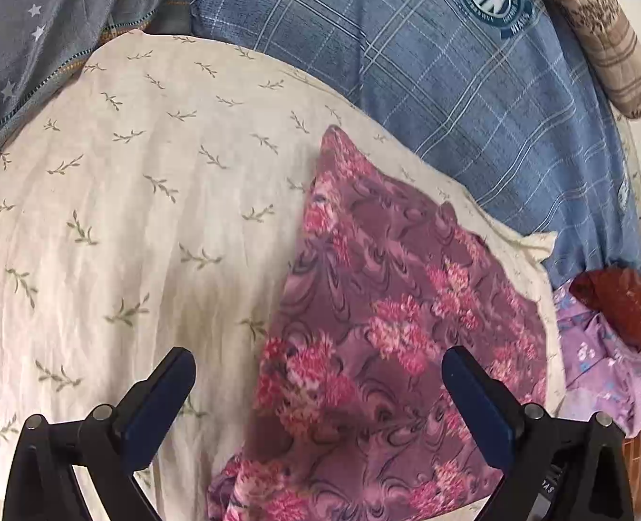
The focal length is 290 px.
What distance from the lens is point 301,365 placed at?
0.487 feet

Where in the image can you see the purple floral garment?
[395,348]

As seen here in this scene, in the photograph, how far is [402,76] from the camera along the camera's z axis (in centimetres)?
34.0

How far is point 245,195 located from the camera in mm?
194

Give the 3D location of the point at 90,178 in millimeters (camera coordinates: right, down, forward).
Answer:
(-141, -51, 133)

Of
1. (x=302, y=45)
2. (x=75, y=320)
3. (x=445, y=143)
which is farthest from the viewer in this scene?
(x=445, y=143)

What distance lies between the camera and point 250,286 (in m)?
0.166

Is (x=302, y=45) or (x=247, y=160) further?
(x=302, y=45)

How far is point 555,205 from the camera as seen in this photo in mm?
456

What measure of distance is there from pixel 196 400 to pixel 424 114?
0.439 metres

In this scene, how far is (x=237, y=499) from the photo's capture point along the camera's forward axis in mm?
104

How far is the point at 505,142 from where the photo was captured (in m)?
0.399

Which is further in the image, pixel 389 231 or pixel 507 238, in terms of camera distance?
pixel 507 238

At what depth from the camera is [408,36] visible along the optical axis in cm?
30.1

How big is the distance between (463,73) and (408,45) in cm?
9.6

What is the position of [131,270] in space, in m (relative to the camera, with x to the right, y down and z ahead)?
(-0.099, 0.005, 0.131)

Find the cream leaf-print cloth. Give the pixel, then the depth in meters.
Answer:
(119, 238), 0.133 meters

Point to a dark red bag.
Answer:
(618,305)

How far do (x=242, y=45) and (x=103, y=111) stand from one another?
238mm

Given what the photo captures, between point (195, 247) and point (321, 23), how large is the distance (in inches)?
13.27
